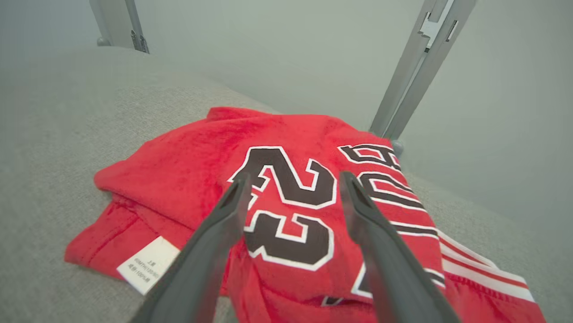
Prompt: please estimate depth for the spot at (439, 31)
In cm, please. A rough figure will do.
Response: about 39 cm

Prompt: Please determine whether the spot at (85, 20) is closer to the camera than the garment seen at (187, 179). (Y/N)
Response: N

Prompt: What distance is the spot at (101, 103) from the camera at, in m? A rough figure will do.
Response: about 0.29 m

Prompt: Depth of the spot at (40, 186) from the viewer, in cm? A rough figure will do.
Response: about 19 cm

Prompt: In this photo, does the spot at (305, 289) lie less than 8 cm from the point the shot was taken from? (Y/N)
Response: N

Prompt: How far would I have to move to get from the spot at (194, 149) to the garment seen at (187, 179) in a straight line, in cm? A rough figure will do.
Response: about 3 cm

